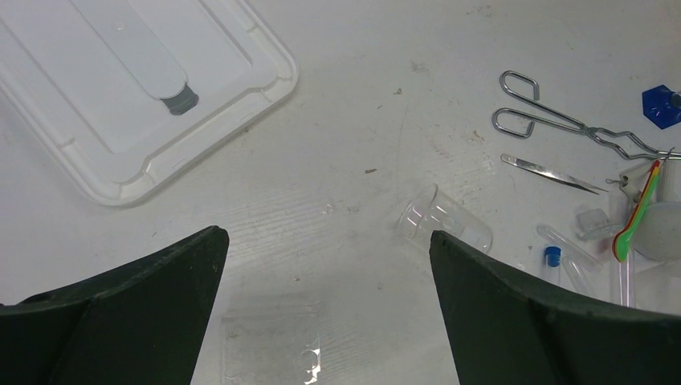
By how much, and which way, is the white lid off to the side of the gripper (centimetres)? Left 21.0 cm
What's the remaining forward stroke to the small vial (centimetres)? 10.0 cm
In the direction the gripper is pointing, how far off is the white lid (centimetres)? 21.1 cm
The small vial sits on which side of the fingers, left or right? Right
